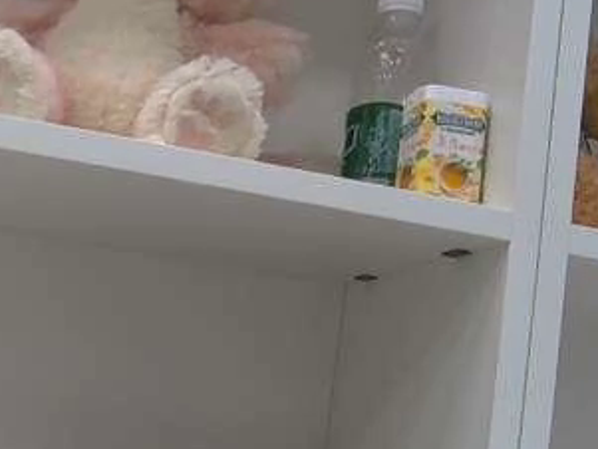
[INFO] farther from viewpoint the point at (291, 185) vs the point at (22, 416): point at (22, 416)
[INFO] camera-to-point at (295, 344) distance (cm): 64.9
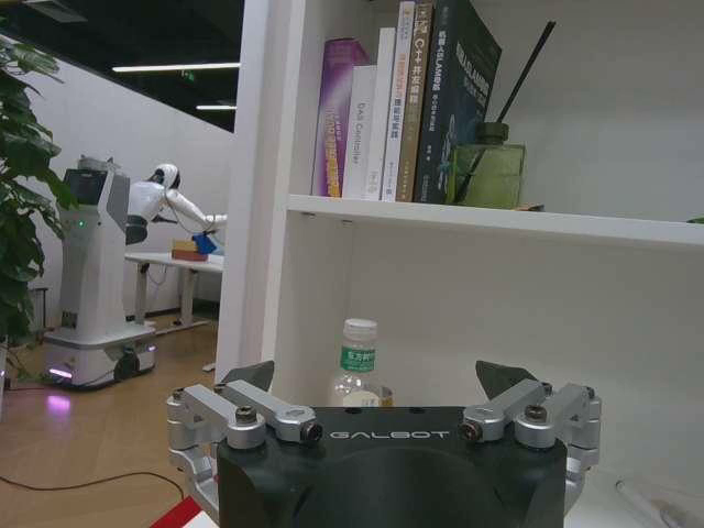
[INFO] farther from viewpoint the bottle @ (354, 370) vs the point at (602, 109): point at (602, 109)
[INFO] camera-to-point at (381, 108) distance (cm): 51.0
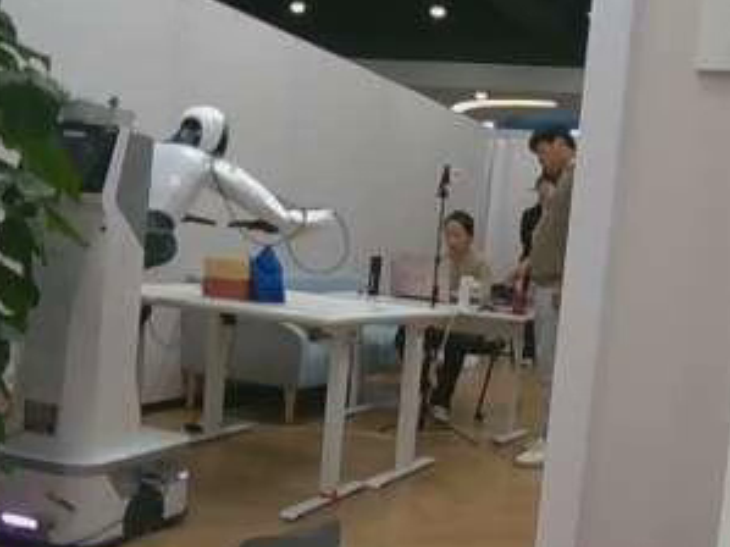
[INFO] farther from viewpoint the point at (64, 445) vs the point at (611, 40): point at (64, 445)
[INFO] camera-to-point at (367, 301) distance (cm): 449.6
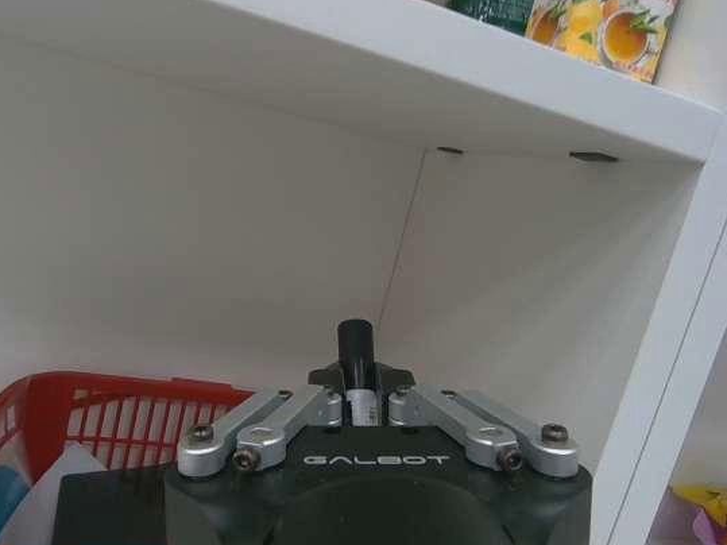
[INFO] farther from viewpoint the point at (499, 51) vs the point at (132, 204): point at (132, 204)
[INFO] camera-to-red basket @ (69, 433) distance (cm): 35.1
